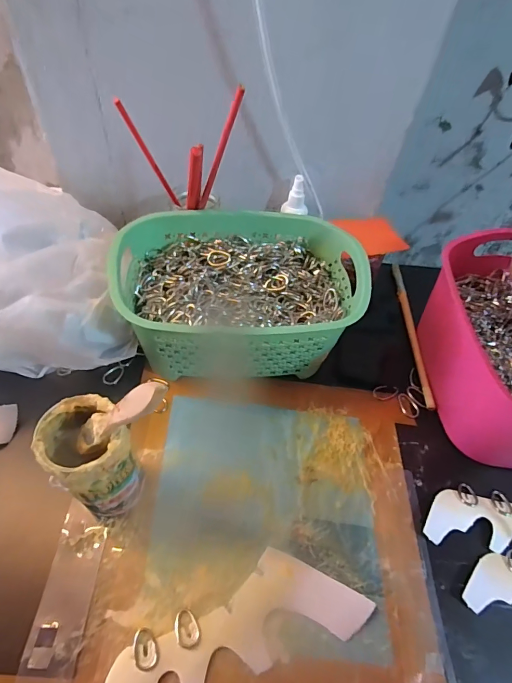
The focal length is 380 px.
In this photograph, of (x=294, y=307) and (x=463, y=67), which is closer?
(x=294, y=307)

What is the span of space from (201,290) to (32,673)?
38.5 centimetres

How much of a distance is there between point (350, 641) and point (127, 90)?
0.627 m

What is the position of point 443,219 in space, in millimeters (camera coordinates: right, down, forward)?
(353, -226, 771)

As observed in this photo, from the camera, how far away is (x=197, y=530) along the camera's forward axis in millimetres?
356

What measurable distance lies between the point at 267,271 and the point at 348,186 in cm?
18.8

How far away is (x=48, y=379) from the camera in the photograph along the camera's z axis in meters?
0.455

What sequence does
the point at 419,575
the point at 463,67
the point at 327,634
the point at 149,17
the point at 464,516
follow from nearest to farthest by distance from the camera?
1. the point at 327,634
2. the point at 419,575
3. the point at 464,516
4. the point at 149,17
5. the point at 463,67

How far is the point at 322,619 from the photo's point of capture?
31.7cm

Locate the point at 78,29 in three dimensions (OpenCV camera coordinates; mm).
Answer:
(-192, -332, 445)

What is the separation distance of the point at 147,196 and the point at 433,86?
0.438 meters

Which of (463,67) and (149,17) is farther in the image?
(463,67)

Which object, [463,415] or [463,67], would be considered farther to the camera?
[463,67]

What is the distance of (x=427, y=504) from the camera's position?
1.283 ft

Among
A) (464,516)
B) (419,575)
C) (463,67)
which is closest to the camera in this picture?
(419,575)

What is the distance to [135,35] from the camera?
0.453 metres

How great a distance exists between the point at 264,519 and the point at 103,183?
50.3cm

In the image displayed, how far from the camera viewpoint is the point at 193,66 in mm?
473

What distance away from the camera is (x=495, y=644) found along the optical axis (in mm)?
322

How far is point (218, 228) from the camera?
0.513 meters

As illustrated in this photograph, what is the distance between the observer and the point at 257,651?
300 mm

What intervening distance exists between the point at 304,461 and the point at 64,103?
51.3 centimetres

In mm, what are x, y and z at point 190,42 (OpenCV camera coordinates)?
(-74, -326, 458)
